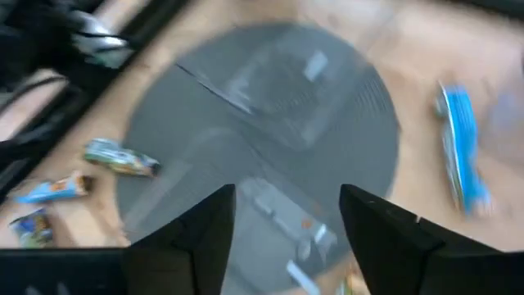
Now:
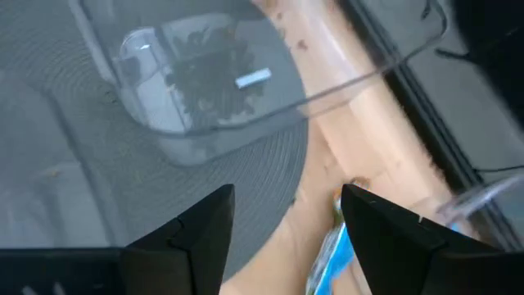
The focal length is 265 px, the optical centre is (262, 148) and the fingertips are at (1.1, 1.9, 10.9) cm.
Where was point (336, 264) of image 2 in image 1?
[463, 147]
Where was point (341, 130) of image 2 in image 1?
[404, 56]
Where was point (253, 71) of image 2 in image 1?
[307, 61]
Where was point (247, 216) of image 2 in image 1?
[371, 159]
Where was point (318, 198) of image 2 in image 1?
[418, 116]
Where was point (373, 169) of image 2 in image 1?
[451, 63]
